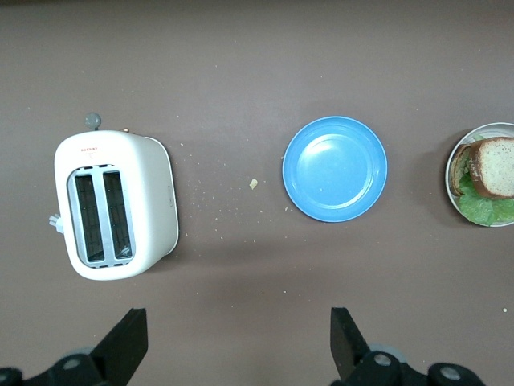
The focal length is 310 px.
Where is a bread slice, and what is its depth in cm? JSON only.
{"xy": [491, 156], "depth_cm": 54.5}
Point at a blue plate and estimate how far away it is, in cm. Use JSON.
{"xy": [334, 168], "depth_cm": 60.3}
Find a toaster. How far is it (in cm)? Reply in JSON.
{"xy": [116, 221], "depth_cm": 46.3}
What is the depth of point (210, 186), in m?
0.61
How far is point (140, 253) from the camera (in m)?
0.45
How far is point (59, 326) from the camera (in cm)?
63.7
